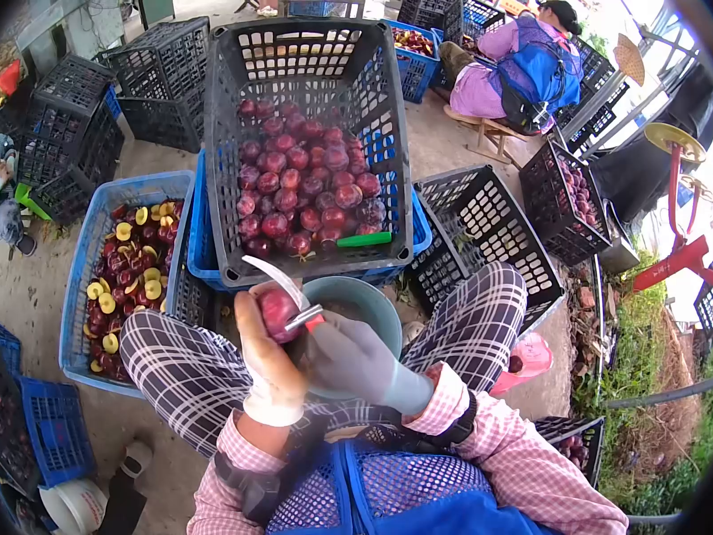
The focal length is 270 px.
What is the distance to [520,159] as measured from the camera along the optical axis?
1.330m

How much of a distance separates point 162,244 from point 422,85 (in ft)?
4.509

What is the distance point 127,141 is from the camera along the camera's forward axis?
850mm

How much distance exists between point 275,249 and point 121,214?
524 mm

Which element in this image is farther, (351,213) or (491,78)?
(491,78)

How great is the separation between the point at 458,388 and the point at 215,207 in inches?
16.78

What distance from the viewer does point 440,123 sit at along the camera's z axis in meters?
1.242

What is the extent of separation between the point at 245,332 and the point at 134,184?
2.124 feet

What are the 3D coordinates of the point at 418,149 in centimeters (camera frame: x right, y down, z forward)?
(28.7, -53.5, 114.5)

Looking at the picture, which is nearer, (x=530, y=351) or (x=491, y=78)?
(x=530, y=351)

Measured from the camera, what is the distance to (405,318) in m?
0.852

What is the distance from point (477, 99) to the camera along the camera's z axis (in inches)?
39.21

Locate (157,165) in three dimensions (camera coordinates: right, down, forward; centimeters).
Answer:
(-81.2, -42.4, 84.5)

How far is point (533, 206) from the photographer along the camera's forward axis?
1106 millimetres

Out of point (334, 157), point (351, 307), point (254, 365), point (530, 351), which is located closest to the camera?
point (254, 365)

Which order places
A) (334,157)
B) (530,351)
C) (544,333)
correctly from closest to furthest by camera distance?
(334,157) → (530,351) → (544,333)

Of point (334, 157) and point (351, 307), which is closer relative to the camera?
point (334, 157)

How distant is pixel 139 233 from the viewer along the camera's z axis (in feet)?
1.890

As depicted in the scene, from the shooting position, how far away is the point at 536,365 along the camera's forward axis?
76.1cm

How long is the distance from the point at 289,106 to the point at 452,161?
32.58 inches

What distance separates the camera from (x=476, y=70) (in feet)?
3.152

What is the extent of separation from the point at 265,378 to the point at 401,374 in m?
0.143

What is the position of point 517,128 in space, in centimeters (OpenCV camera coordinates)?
(74.6, -63.0, 97.4)
